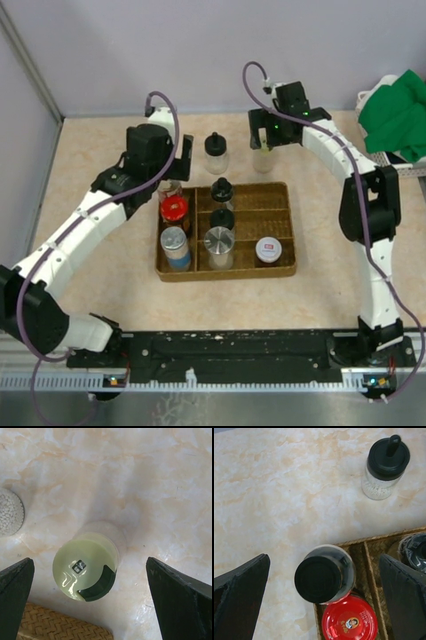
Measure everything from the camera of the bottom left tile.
Lateral offset, tool tip to the green-lid jar at <86, 570>? [inches]
Answer: Left: 0.1 inches
